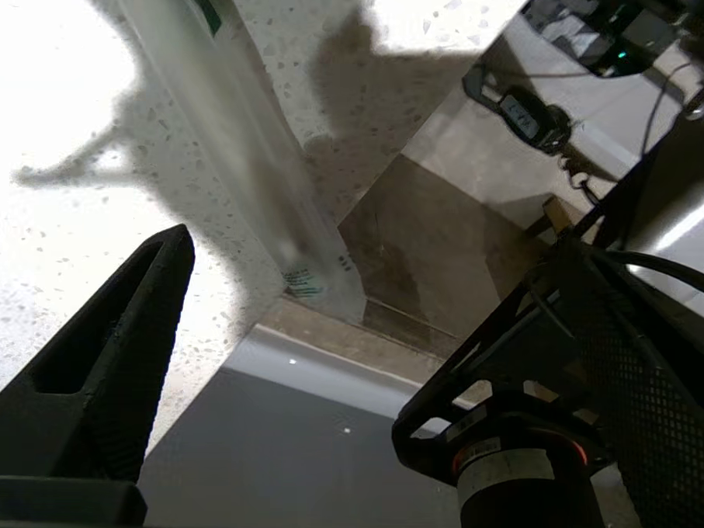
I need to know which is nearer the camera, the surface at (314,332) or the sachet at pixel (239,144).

I'd say the sachet at pixel (239,144).

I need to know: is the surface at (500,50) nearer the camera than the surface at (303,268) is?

no

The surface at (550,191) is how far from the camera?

117.7 centimetres or so.

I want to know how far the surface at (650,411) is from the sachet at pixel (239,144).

Best guess: 13.5 centimetres.

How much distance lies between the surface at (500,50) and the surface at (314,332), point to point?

Estimated: 55.6 centimetres.

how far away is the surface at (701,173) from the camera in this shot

About 22.5 centimetres from the camera.

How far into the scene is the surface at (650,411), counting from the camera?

It's roughly 8.9 centimetres from the lens.

